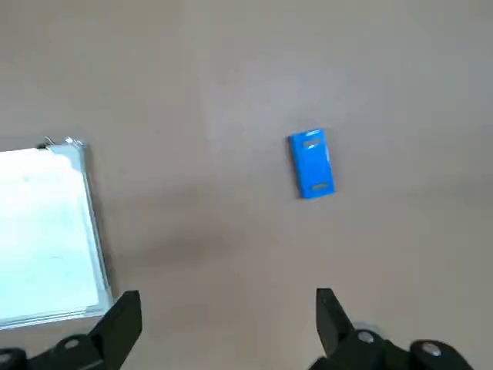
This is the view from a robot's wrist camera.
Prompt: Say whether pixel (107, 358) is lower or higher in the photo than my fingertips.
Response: lower

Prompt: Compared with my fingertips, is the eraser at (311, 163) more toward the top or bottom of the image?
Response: top

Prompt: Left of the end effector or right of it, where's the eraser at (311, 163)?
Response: right

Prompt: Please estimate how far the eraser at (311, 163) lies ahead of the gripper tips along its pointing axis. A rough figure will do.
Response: 33 cm

